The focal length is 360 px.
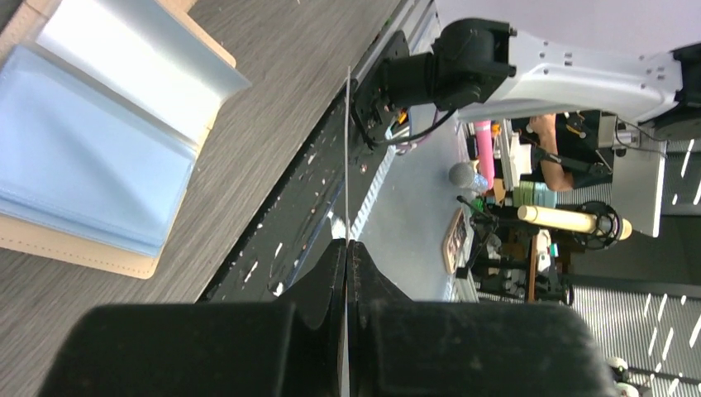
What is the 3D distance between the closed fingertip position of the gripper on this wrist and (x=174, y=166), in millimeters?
125

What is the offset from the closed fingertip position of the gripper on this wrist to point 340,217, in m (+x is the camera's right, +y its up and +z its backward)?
(-0.007, 0.000, -0.229)

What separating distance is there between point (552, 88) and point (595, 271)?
416.5 centimetres

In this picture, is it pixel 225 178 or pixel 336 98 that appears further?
pixel 336 98

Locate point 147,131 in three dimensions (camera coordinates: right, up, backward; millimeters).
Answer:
(-113, 38, -197)

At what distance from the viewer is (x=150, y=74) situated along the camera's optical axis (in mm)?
199

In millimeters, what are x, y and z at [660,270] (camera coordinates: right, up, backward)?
(3109, -706, -3536)

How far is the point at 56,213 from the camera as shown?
0.162m

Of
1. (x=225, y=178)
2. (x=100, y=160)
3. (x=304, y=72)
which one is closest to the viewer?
(x=100, y=160)

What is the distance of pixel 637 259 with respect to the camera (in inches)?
143.32

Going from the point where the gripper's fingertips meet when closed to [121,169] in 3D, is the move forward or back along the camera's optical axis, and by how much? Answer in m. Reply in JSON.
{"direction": "forward", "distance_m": 0.036}

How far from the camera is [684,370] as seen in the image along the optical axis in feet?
10.349

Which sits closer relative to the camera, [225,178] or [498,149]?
[225,178]

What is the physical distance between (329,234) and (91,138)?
0.223 metres

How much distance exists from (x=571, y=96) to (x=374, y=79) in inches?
8.81

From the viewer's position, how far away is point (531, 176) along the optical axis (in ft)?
4.603

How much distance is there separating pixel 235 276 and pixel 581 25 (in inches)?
26.24

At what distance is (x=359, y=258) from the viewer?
0.370 feet

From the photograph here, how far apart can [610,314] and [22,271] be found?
4.478 meters

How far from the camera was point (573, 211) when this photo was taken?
68.1 centimetres

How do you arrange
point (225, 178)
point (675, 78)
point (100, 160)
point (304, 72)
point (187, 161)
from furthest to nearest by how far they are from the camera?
point (675, 78) > point (304, 72) > point (225, 178) > point (187, 161) > point (100, 160)

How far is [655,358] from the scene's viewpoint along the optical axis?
325.8 centimetres

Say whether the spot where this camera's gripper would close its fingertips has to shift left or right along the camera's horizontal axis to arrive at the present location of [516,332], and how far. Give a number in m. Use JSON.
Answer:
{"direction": "right", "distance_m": 0.018}

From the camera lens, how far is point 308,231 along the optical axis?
336 millimetres

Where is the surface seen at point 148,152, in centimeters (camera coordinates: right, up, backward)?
(-11.3, 2.6, -19.8)

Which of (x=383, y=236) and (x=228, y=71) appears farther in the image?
(x=383, y=236)

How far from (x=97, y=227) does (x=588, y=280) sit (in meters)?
4.477
